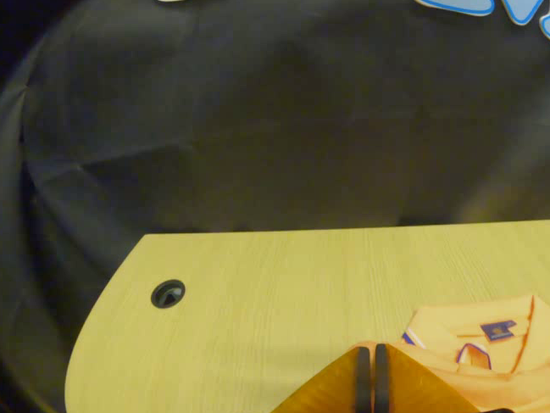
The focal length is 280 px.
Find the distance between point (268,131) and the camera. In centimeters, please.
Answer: Around 36 centimeters.
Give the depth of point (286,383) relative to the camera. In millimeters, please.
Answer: Around 203 millimeters.
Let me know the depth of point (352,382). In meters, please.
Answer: Around 0.09 meters.
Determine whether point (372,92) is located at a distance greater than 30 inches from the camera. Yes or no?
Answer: No.
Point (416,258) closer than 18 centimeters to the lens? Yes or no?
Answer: No.
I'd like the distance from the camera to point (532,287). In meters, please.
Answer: Around 0.20 meters.
